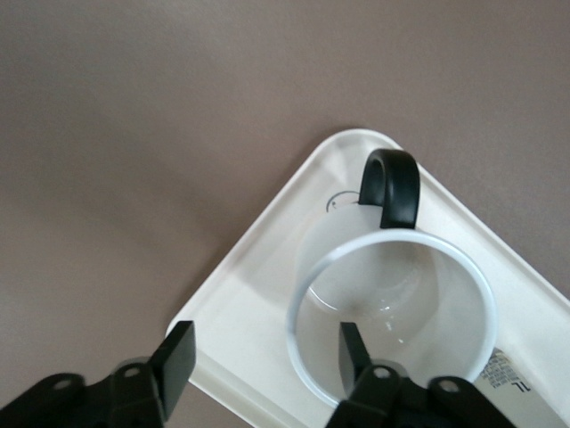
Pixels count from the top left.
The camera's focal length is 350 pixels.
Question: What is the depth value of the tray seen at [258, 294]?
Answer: I'd say 24.2 centimeters.

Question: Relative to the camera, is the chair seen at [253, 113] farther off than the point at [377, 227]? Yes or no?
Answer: I don't see any chair in this image.

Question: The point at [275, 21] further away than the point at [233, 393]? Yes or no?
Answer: no

